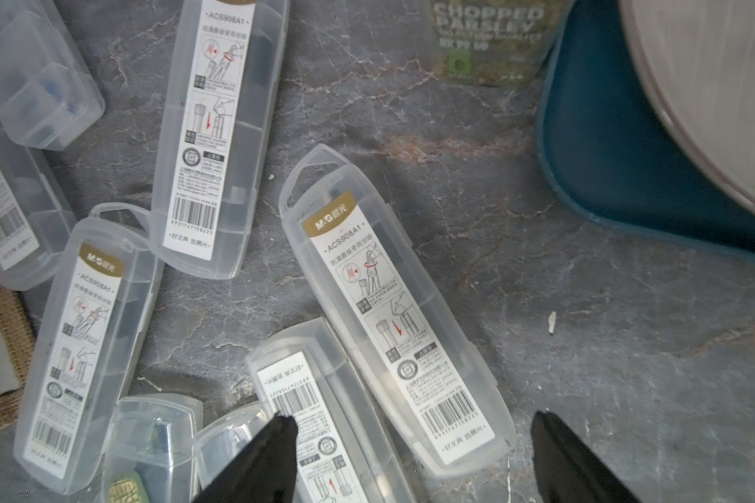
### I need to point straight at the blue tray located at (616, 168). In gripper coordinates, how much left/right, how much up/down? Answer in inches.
right: 3.2, then up: 2.1

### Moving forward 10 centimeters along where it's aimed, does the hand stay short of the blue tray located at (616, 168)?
No.

